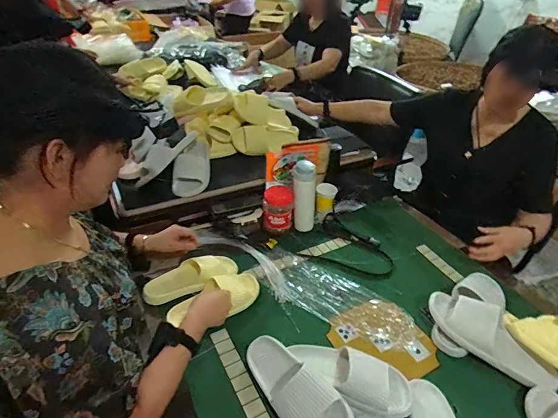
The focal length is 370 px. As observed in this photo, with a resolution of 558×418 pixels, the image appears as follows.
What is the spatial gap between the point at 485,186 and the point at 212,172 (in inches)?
37.22

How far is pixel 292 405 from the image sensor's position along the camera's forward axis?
65.2 centimetres

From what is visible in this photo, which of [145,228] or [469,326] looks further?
[145,228]

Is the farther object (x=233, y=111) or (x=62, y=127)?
(x=233, y=111)

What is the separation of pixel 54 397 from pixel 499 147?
53.88 inches

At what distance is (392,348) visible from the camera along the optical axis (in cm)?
82.0

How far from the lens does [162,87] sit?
1.584 m

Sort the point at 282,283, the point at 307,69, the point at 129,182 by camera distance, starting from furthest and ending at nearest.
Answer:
the point at 307,69 > the point at 129,182 > the point at 282,283

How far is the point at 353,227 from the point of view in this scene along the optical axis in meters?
1.143

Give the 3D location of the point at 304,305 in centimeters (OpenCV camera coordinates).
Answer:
(6.3, 23.8, 90.3)

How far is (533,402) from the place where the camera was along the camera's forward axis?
2.292 feet

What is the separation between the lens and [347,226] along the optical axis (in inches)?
45.17

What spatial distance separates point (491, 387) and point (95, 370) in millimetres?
743

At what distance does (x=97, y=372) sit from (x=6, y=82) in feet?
1.441

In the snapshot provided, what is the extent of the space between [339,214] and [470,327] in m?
0.497

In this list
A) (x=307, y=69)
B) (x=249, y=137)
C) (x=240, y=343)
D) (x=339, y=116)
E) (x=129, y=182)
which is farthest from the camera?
(x=307, y=69)

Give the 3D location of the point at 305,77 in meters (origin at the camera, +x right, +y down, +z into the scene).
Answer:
(0.128, -0.628, 1.747)

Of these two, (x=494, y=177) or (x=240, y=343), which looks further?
(x=494, y=177)

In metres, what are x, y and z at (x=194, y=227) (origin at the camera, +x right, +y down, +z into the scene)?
(-0.254, 0.056, 1.099)

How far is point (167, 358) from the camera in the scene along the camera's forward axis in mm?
663

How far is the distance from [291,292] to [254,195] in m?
0.343

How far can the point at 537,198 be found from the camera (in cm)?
121.3

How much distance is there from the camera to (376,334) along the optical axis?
0.839m
